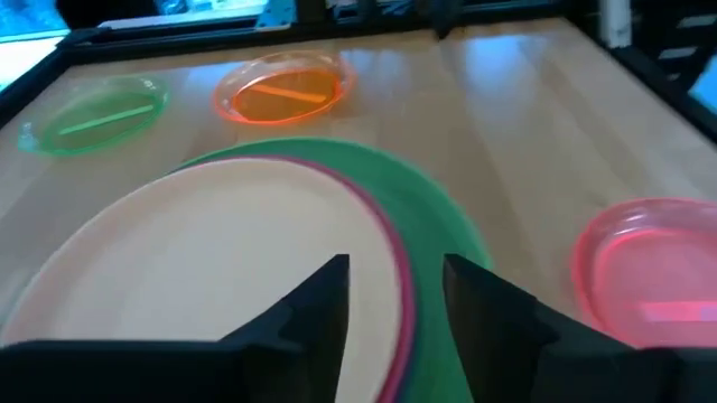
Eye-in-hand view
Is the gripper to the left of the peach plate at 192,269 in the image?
Nope
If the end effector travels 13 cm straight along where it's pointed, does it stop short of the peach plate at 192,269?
Nope
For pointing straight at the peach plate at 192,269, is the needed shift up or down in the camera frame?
As shown by the wrist cam, the gripper reaches the peach plate at 192,269 in aim by moving down.
